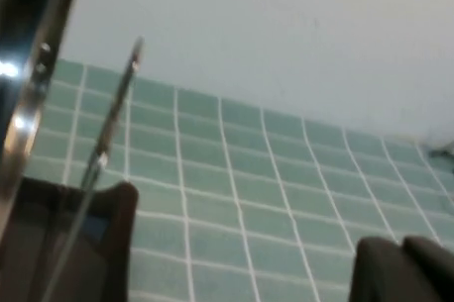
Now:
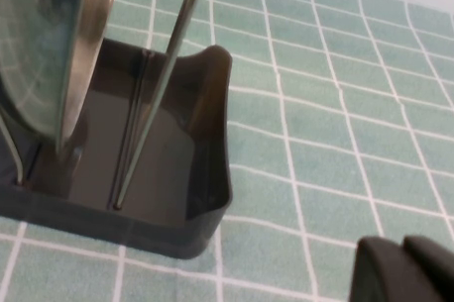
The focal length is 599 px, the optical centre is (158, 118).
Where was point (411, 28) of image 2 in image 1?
[307, 142]
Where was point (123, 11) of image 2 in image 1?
[44, 141]
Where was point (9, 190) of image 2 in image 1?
out of view
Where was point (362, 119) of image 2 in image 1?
[258, 236]
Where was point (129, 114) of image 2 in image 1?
[45, 247]
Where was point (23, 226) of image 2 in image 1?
out of view
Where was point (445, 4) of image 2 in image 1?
[337, 117]
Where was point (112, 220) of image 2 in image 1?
out of view
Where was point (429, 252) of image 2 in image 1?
on the gripper
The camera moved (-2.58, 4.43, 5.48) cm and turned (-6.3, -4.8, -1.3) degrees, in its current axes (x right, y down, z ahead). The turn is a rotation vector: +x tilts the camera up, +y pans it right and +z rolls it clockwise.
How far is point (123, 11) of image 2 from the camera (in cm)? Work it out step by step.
Same point in image 1: (44, 141)
Lens distortion: small
Without the rotation = (44, 141) rotated by (6.3, 4.8, 1.3) degrees = (95, 73)
Shift in y = 73 − 11 = 62 px
Pixels from centre = 73 − 118 = -45 px
Depth = (focal length × move down − pixels from centre × move ahead) ÷ shift = (599 × 4.43 − (-45) × 5.48) ÷ 62 = (2653.57 − (-246.6)) ÷ 62 = 2900.17 ÷ 62 = 46.8 cm
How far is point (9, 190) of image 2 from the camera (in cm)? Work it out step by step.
Same point in image 1: out of view, so can't triangulate
Estimated depth ≈ 28.2 cm
